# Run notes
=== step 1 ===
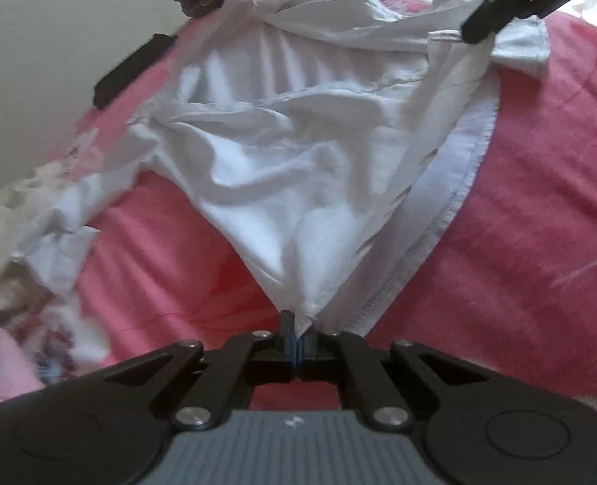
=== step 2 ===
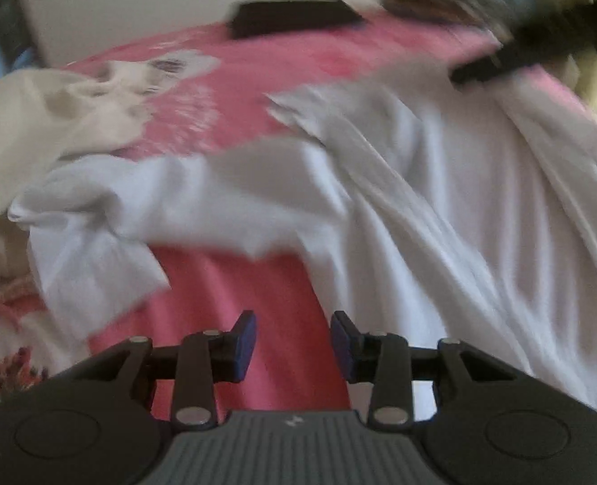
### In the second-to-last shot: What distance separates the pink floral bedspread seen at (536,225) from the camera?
7.0 in from the camera.

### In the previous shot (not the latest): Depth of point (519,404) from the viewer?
Its depth is about 2.2 in.

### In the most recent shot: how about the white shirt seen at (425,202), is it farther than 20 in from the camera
no

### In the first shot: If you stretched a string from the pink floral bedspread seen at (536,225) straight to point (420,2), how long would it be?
They're about 15.6 in apart.

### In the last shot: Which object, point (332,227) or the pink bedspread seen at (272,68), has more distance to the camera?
The pink bedspread seen at (272,68), it's more distant.

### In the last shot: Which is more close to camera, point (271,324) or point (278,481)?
I'd say point (278,481).

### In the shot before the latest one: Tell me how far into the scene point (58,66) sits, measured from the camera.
Roughly 51.5 in from the viewpoint.

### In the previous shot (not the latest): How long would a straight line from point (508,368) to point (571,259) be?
They're about 3.1 in apart.

